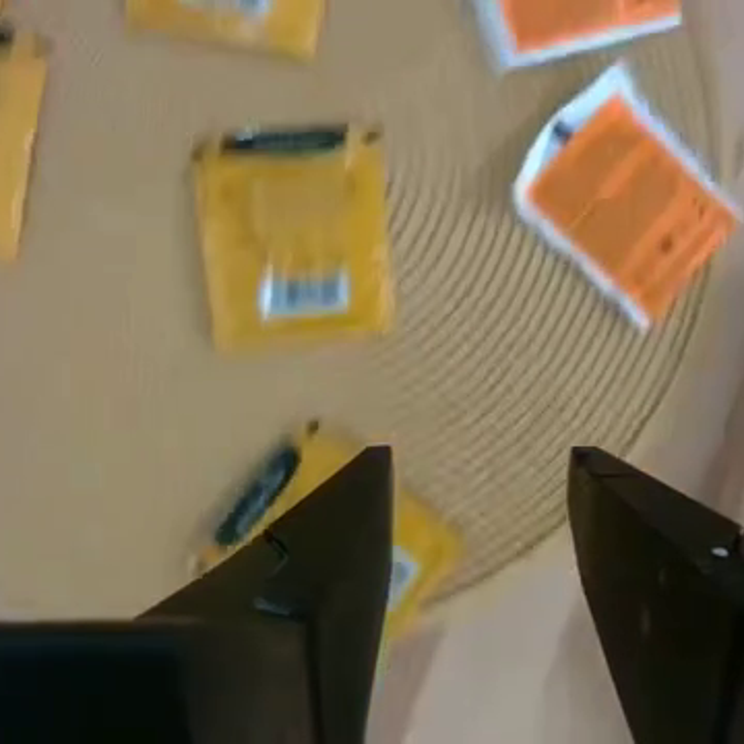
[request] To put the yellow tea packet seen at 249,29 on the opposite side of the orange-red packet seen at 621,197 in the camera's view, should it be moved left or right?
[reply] right
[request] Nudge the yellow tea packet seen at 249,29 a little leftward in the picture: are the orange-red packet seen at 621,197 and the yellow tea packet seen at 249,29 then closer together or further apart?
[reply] further apart
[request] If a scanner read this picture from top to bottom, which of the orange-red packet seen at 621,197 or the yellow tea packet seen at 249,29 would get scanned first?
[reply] the yellow tea packet
